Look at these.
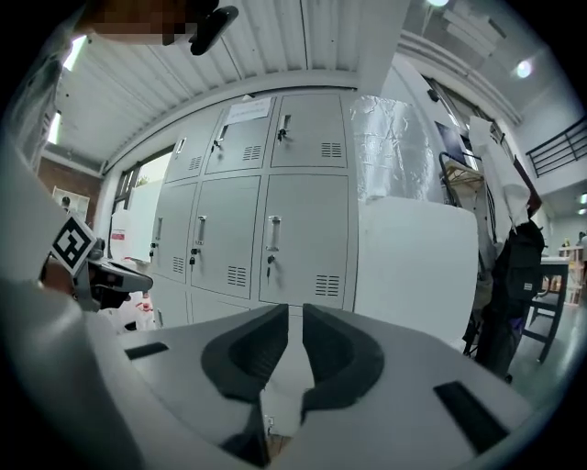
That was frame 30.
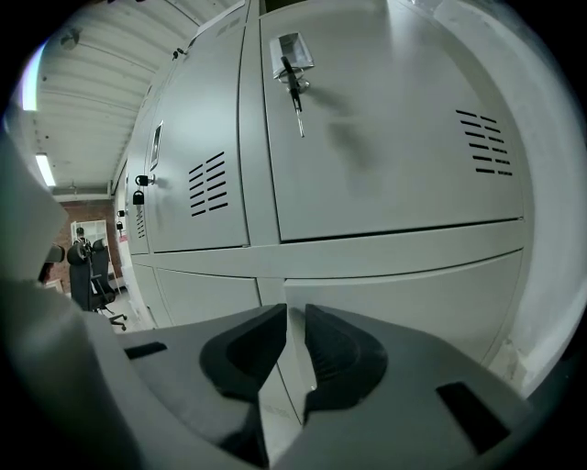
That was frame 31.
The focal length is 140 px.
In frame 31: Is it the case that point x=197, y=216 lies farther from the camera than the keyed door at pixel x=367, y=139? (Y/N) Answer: Y
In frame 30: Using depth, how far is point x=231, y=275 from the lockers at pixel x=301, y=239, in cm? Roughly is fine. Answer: I get 27 centimeters.
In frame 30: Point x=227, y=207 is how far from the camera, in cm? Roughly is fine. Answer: Its depth is about 46 centimeters.
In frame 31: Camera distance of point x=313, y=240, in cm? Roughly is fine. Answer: That's 11 centimeters.
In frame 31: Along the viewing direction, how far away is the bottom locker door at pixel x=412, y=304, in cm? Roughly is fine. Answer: It's about 10 centimeters away.
